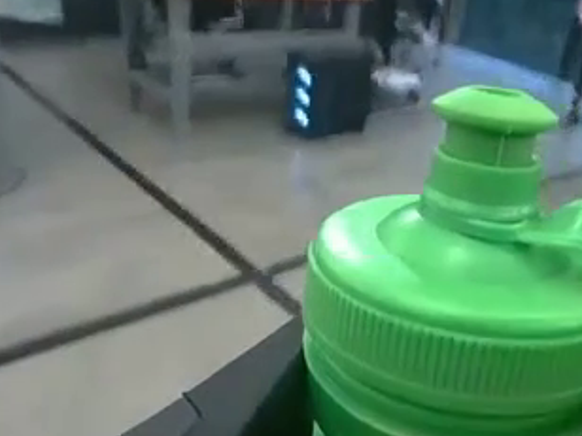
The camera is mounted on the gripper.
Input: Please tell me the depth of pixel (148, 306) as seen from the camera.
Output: Pixel (148, 306) has a depth from the camera of 2.15 m.
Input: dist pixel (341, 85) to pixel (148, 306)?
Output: distance from pixel (341, 85) to pixel (148, 306) is roughly 2.05 m
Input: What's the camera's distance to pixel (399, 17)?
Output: The depth of pixel (399, 17) is 4.48 m.
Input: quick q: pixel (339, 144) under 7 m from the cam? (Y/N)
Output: Y.
